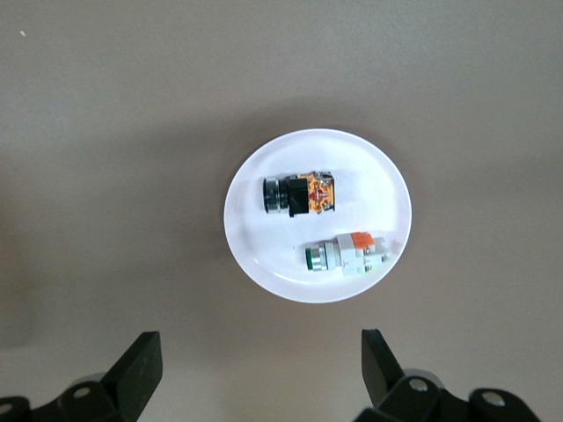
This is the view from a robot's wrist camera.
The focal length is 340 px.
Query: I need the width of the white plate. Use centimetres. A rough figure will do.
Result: 19 cm
